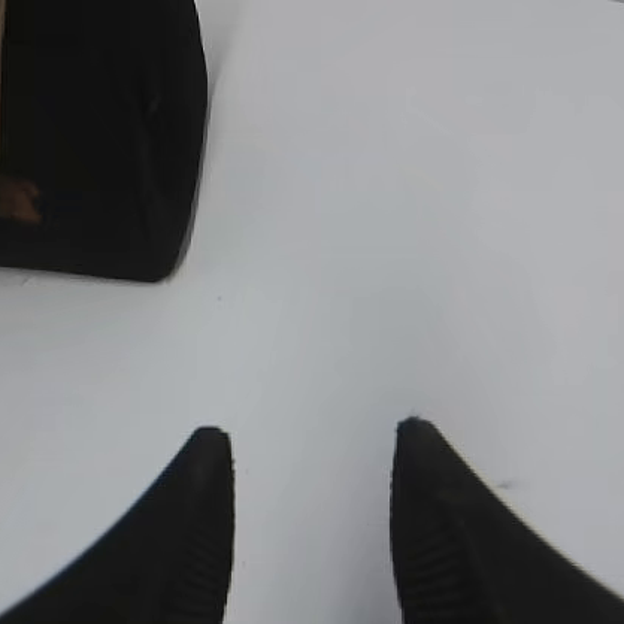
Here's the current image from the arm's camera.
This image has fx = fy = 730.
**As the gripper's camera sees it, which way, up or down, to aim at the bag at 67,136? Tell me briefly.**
Camera frame says up.

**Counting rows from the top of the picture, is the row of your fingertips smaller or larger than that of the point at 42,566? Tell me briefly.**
The row number is smaller for the fingertips.

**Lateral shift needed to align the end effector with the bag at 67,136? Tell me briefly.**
Just about 11.1 cm to the left.

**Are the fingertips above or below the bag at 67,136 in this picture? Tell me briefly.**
The fingertips appear below the bag at 67,136 in the picture.

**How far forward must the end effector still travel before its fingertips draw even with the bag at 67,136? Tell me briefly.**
25.2 cm ahead.

